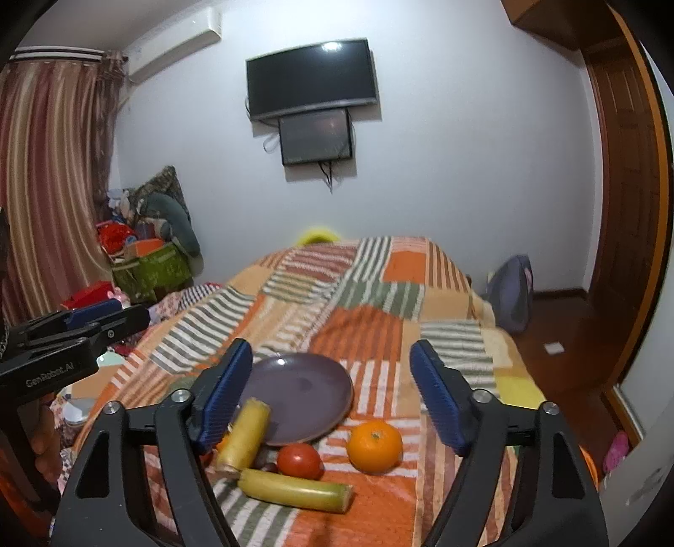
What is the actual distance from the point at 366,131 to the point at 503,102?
0.910 metres

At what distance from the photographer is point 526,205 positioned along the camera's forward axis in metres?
1.259

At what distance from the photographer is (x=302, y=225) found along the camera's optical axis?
1549 millimetres

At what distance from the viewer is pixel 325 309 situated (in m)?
0.584

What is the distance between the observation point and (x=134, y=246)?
1.247m

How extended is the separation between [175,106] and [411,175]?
5.536ft

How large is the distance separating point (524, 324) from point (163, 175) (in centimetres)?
249.4

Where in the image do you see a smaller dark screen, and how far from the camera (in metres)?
[316, 141], 1.265 metres

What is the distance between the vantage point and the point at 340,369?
39.6cm

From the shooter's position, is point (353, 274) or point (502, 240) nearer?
point (353, 274)

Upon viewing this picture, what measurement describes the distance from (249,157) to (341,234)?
749 millimetres

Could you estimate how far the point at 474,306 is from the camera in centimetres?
57.4

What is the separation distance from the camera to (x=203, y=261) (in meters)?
1.745

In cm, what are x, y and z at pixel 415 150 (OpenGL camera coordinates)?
(47.7, 72.1, -127.1)

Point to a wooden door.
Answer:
(623, 202)

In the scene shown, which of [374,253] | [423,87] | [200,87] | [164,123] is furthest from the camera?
[164,123]

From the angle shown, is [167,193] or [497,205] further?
[167,193]

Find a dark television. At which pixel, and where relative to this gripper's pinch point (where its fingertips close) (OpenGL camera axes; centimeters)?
(311, 80), offset (-10.2, 112.9, -99.6)

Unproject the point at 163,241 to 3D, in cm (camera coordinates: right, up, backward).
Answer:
(-111.9, 25.2, -148.7)

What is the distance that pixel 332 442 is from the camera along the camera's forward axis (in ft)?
0.906
